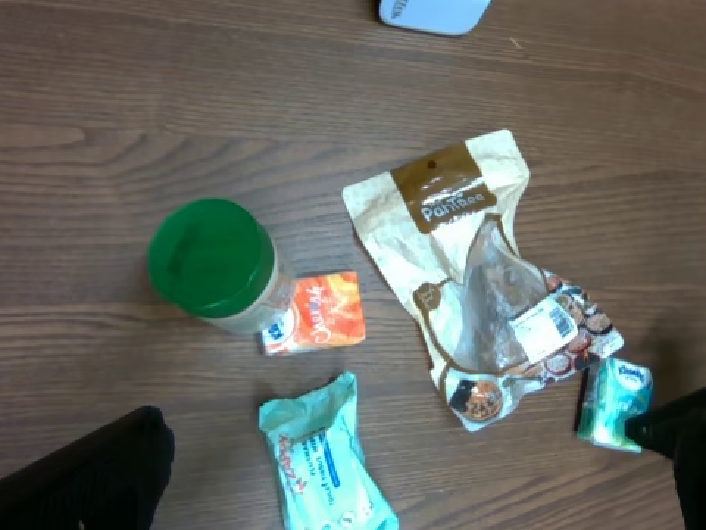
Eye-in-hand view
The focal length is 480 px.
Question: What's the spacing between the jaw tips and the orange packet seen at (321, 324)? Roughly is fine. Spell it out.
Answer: Twenty-five centimetres.

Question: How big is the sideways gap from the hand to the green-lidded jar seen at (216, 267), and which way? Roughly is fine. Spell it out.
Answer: Left ten centimetres.

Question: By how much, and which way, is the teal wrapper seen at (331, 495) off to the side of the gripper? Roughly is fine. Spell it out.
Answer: Left five centimetres.

